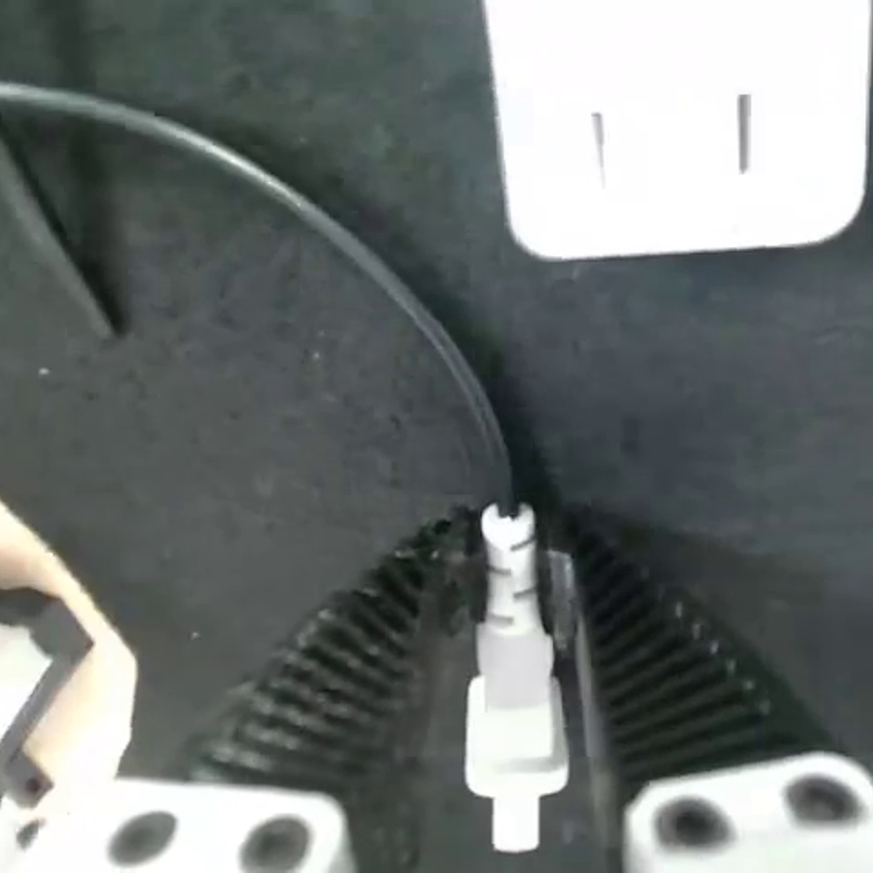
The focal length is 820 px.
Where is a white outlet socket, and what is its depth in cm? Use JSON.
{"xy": [686, 126], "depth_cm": 9.4}
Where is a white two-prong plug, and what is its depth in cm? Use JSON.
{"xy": [515, 664], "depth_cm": 13.0}
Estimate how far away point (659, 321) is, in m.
0.11
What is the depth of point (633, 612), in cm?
10.8
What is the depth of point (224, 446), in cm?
13.5
